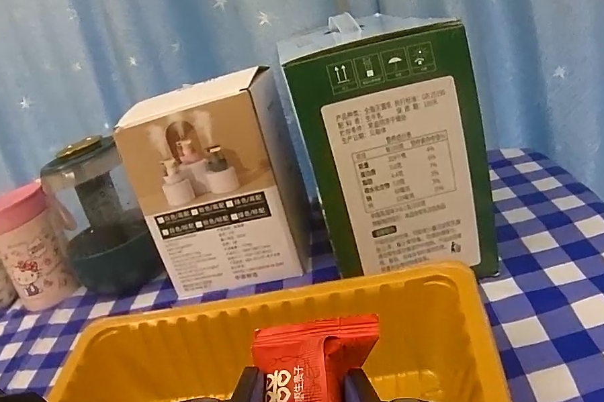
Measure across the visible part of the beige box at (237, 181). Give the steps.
Actual size ≈ 15.1 cm
Edge pixels: (141, 208), (296, 165)
Size in pixels = √((296 - 141)² + (208 - 165)²) = 161 px
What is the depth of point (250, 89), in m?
0.40
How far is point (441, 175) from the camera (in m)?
0.35
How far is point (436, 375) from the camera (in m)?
0.31
